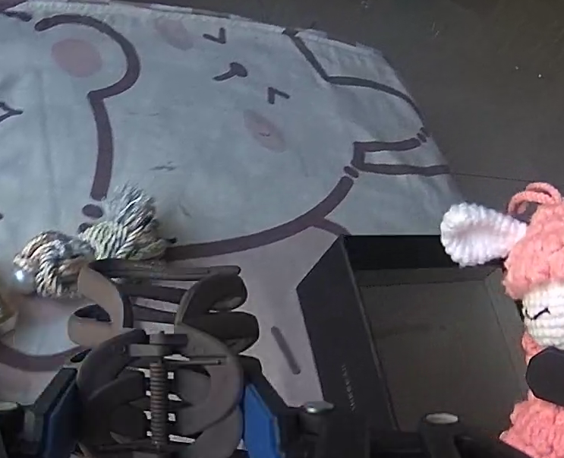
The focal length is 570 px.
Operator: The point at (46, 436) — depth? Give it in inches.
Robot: 3.7 in
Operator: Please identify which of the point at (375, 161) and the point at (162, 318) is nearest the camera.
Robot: the point at (162, 318)
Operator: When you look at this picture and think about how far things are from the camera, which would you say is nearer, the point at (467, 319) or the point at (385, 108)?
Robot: the point at (467, 319)
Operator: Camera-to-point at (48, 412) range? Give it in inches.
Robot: 4.0 in
